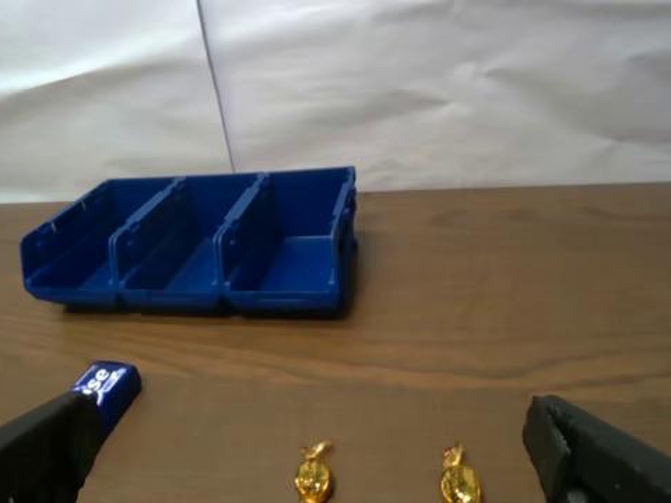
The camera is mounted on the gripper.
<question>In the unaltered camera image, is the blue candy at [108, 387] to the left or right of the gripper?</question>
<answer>Left</answer>
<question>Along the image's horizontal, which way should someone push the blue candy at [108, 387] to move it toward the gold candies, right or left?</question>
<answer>Right</answer>
